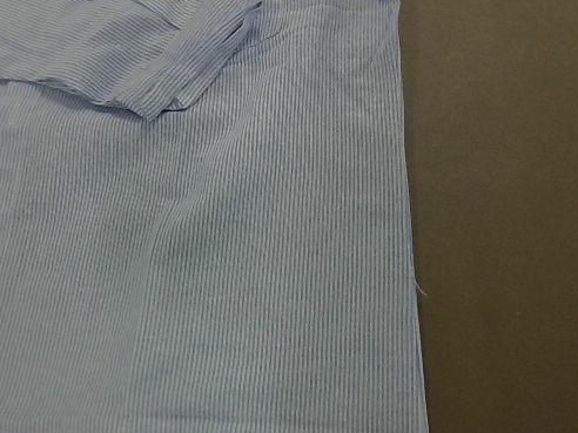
What's the z-distance of the point at column 5, row 304 from the camera?
Answer: 32.3 cm
From where the camera is, is the point at column 521, row 108 the more distant one compared to the point at column 221, row 406?
Answer: yes
For this photo, is the point at column 492, row 387 or the point at column 302, row 193 closer to the camera?
Answer: the point at column 492, row 387
How far away from the viewer does the point at column 40, row 424 sit?
Answer: 29.3 cm
is the camera less than 20 cm away from the point at column 388, row 278
Answer: no
The point at column 40, row 424 is how far from the point at column 521, row 108?
Answer: 33.8 cm
